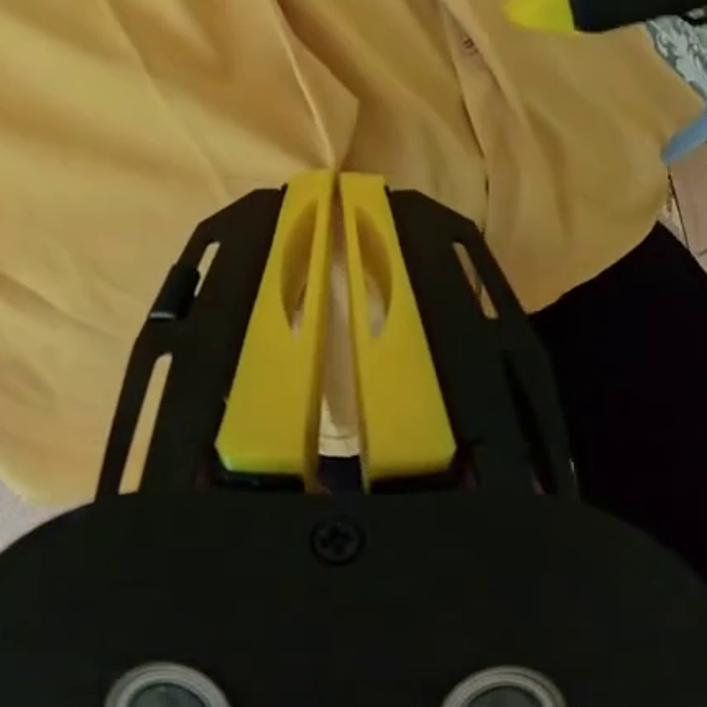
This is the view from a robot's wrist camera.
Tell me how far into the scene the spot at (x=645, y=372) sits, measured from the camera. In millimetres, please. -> 296 mm.
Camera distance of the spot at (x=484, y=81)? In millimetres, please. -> 267 mm.
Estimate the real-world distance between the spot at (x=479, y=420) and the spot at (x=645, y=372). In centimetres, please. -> 28.8 cm.
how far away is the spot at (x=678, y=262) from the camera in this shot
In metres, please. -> 0.334 m.
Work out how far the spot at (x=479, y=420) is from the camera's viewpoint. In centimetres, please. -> 7.5 cm.
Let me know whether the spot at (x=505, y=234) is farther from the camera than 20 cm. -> Yes.
